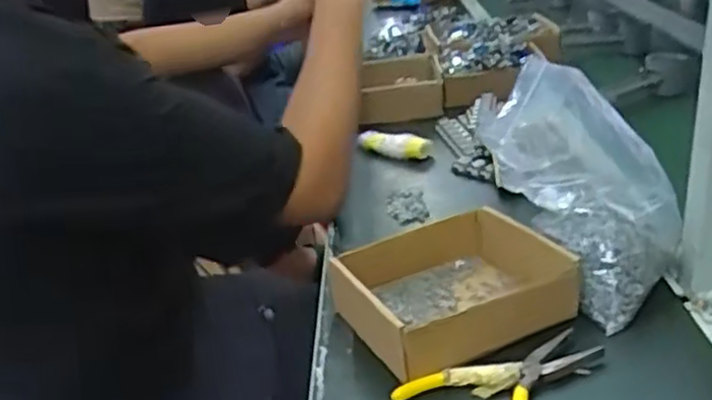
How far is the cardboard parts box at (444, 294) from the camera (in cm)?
62.7
